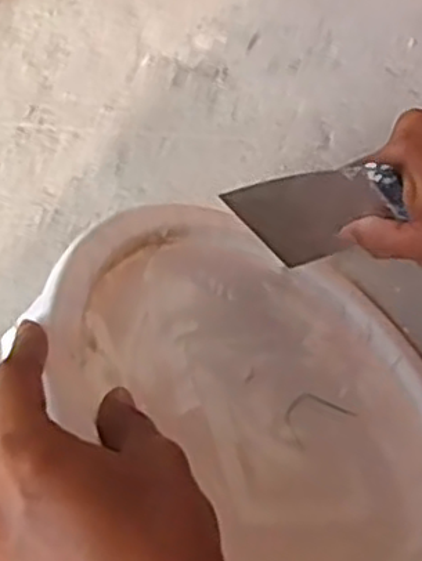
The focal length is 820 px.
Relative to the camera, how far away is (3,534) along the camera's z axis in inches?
11.64

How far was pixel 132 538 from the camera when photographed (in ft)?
0.95

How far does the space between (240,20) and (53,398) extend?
1.269 ft

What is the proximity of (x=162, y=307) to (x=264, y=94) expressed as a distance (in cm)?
22.7

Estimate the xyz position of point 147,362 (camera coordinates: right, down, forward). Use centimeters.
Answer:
(-3.2, 4.2, 42.4)

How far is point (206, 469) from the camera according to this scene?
0.40 metres

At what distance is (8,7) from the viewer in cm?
64.0

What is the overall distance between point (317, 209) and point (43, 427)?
9.49 inches

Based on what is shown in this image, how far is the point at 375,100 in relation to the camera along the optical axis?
2.002 ft

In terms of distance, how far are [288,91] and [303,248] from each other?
143 mm

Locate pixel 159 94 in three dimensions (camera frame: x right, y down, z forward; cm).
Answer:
(-3.8, -14.1, 62.1)

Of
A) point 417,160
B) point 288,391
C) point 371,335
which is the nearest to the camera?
point 417,160

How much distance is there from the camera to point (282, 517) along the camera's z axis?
41.3cm

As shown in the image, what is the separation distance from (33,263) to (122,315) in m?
0.18

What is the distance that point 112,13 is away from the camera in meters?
0.64

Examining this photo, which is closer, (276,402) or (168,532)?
(168,532)

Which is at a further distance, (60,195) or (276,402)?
(60,195)

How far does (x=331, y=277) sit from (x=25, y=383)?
290 millimetres

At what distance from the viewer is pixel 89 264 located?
42.3 cm

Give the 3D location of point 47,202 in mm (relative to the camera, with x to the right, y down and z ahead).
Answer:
(-118, -57, 604)

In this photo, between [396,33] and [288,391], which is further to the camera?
[396,33]

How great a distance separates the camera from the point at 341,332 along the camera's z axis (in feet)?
1.80

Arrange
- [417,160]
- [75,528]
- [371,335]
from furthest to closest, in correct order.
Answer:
[371,335], [417,160], [75,528]
